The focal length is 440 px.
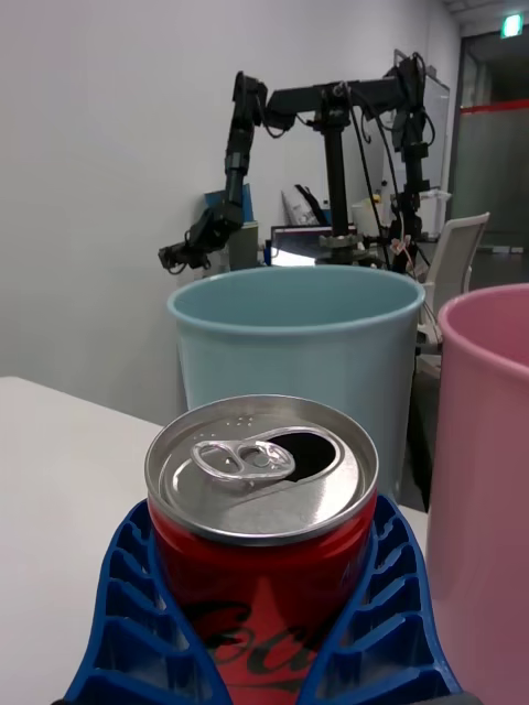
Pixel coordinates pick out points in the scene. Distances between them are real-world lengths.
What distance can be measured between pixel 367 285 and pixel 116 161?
1.454m

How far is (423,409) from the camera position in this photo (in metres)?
2.195

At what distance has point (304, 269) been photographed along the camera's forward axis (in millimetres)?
358

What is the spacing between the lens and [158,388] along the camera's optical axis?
1.854m

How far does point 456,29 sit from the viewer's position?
5.297 meters

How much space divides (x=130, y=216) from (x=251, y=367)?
1542 mm

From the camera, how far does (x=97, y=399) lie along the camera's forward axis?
5.252ft

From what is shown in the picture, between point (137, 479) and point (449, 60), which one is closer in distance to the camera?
point (137, 479)

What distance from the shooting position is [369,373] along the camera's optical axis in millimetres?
228

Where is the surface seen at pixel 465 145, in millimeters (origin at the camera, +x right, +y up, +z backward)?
(2906, 2974, -6052)

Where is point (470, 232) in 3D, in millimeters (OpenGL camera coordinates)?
(981, 575, -2007)

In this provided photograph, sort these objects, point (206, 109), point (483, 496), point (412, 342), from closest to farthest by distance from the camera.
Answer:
point (483, 496) < point (412, 342) < point (206, 109)

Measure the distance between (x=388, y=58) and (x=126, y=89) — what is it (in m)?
2.969

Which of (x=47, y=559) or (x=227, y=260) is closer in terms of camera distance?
(x=47, y=559)

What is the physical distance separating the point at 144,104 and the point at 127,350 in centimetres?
91.4

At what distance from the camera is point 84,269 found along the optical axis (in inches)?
57.64

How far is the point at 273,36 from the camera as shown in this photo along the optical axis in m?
2.159
